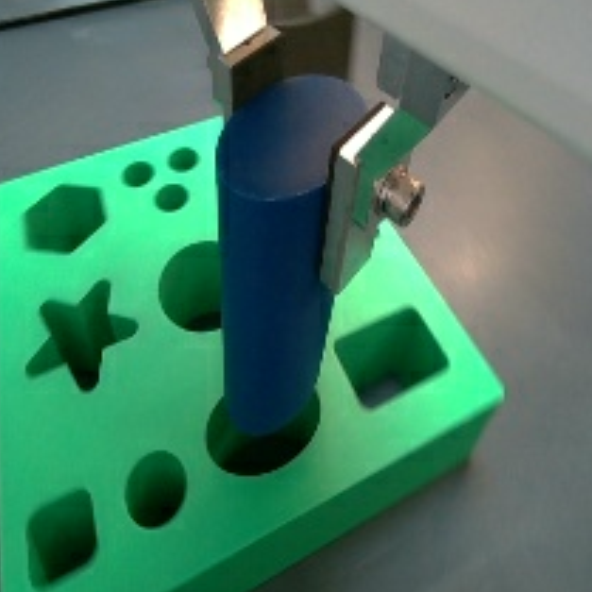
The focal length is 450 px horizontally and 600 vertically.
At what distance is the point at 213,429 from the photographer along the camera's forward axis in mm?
216

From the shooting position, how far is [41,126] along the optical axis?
1.345 ft

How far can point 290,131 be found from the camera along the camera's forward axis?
0.425ft

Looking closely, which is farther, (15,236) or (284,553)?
(15,236)

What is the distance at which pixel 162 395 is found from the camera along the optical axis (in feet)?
0.697

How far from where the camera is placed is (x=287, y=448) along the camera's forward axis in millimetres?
251

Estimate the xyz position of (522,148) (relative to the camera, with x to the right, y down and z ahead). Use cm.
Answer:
(21.2, -10.3, 43.0)

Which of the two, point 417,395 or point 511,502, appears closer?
point 417,395

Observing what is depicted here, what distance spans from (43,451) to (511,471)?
0.819ft

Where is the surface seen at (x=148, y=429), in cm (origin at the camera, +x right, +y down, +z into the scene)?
(-6.9, 4.7, 20.3)

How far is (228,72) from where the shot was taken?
12.8 centimetres

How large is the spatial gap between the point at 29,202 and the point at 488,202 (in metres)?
0.354

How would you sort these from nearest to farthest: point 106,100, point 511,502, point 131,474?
point 131,474
point 511,502
point 106,100

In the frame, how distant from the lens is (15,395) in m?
0.207

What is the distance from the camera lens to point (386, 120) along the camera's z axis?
0.113 meters

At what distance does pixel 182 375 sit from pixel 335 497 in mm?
86

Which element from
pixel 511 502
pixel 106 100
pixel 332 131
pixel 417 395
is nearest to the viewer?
pixel 332 131

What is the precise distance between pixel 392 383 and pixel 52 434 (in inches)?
7.61

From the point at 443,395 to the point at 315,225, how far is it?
13.0cm

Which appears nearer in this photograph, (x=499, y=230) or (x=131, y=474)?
(x=131, y=474)

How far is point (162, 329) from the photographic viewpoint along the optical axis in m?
0.233

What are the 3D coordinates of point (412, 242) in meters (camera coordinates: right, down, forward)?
(0.090, -0.031, 0.355)

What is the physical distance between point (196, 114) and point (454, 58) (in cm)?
39.6
